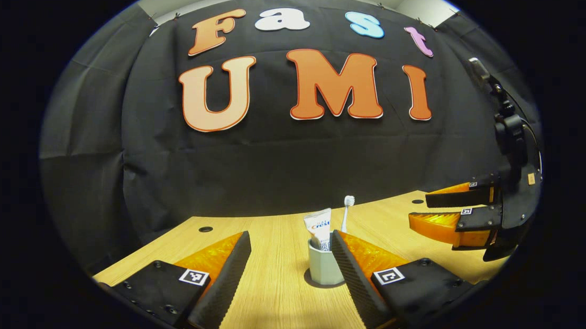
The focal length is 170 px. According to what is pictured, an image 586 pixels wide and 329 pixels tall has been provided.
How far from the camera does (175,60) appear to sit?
18.27 inches

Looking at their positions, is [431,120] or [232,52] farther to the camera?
[431,120]

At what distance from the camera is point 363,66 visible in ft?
1.759

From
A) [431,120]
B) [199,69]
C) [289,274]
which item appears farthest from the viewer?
[431,120]

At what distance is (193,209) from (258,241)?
0.348 metres

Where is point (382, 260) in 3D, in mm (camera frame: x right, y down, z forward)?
(59, 71, 82)

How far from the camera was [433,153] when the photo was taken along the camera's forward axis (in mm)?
664

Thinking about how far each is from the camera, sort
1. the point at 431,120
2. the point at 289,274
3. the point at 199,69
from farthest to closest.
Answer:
the point at 431,120 > the point at 199,69 > the point at 289,274

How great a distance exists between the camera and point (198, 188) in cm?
60.4

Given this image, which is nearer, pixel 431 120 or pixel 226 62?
pixel 226 62

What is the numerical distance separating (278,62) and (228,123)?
12.28 inches

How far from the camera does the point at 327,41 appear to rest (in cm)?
49.6

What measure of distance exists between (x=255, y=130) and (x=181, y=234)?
529 mm

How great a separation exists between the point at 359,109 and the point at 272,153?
15.25 inches

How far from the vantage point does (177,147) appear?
547mm

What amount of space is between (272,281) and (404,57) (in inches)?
44.02

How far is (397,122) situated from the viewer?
61.8 cm

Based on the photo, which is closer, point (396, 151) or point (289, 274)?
point (289, 274)

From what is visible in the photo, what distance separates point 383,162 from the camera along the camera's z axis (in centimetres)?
65.9

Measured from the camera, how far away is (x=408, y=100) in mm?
598

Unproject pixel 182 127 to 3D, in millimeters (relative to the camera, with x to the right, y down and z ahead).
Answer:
(-420, -159, 533)

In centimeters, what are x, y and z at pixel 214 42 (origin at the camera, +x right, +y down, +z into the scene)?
(-31.4, -56.1, 45.6)

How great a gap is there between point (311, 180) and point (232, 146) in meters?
0.327
